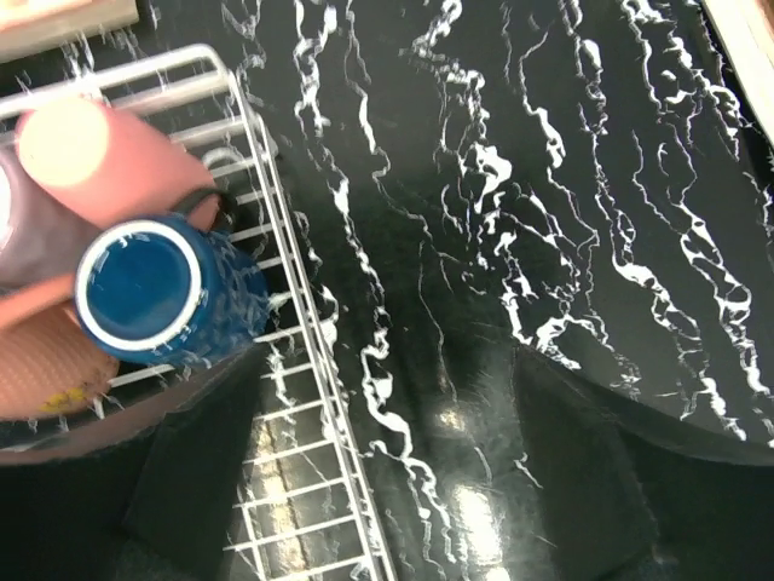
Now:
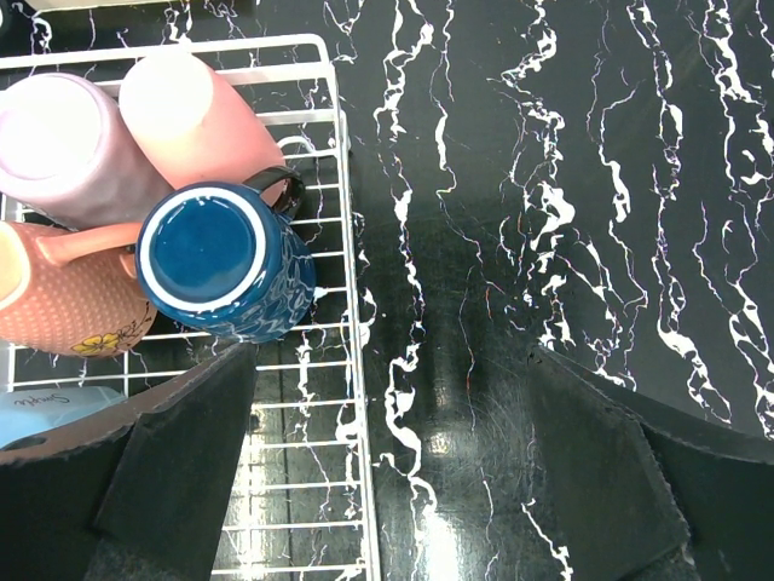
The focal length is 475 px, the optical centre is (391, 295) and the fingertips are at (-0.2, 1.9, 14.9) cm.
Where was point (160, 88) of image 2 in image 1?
[57, 137]
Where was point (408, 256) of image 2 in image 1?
[357, 245]
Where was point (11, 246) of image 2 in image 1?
out of view
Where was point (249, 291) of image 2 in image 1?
[196, 315]
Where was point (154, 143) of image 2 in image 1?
[68, 191]
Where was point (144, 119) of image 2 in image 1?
[51, 171]
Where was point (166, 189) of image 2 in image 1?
[95, 232]
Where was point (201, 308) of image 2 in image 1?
[153, 343]
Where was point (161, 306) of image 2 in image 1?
[112, 351]
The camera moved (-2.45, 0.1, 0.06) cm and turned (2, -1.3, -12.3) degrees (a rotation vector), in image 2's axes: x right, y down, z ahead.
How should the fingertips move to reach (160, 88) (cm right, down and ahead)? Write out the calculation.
In image 1: (57, 137)
Lens distortion: small
Without the rotation = (57, 137) rotated by (-2, 1.3, 12.3) degrees = (115, 93)
Disparity in x = 115 - 160 = -45 px
Pixels from centre = 115 - 391 = -276 px
Depth = (focal length * move right - pixels from centre * move ahead) / disparity = (475 * (-2.45) - (-276) * 0.06) / (-45) = (-1163.75 - (-16.56)) / (-45) = -1147.19 / (-45) = 25.5 cm
Right of the camera ≈ -12.6 cm
Down from the camera ≈ -11.2 cm
From the fingertips = (right, down, depth) - fingertips = (-12.6, -11.2, 25.5) - (-0.2, 1.9, 14.9) = (-12.4, -13.1, 10.6) cm
Would the fingertips close on that exact spot? no
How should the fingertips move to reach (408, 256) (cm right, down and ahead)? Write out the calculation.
In image 1: (357, 245)
Lens distortion: small
Without the rotation = (357, 245) rotated by (-2, 1.3, 12.3) degrees = (377, 257)
Disparity in x = 377 - 408 = -31 px
Pixels from centre = 377 - 391 = -14 px
Depth = (focal length * move right - pixels from centre * move ahead) / disparity = (475 * (-2.45) - (-14) * 0.06) / (-31) = (-1163.75 - (-0.84)) / (-31) = -1162.91 / (-31) = 37.5 cm
Right of the camera = (x - centre x) * depth / focal length = (408 - 391) * 37.5 / 475 = 1.3 cm
Down from the camera = (y - centre y) * depth / focal length = (256 - 295) * 37.5 / 475 = -3.1 cm
From the fingertips = (right, down, depth) - fingertips = (1.3, -3.1, 37.5) - (-0.2, 1.9, 14.9) = (1.5, -5.0, 22.6) cm
Would the fingertips close on that exact spot? no
